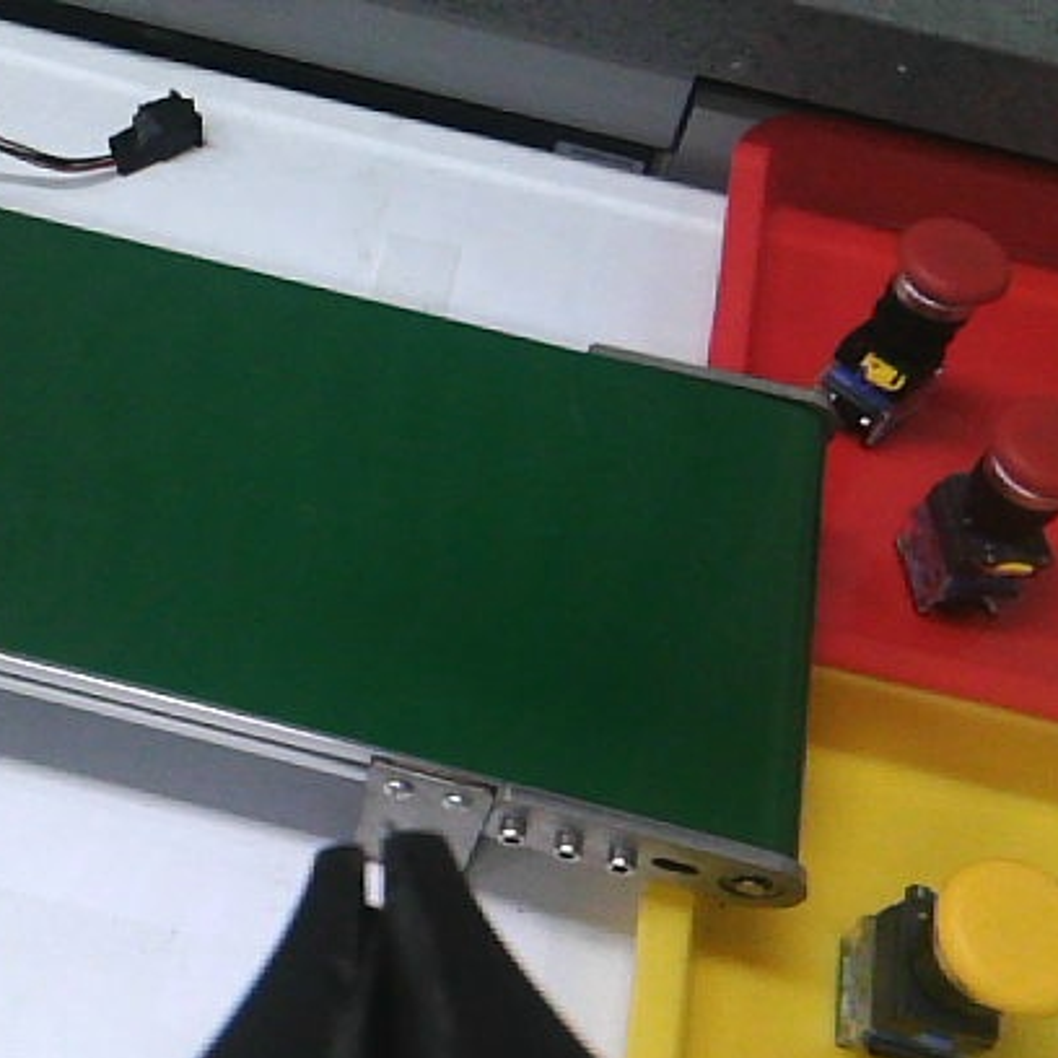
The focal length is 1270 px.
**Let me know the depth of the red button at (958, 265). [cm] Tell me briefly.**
Approximately 42.2 centimetres.

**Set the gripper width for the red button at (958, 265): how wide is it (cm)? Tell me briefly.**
3.5 centimetres wide.

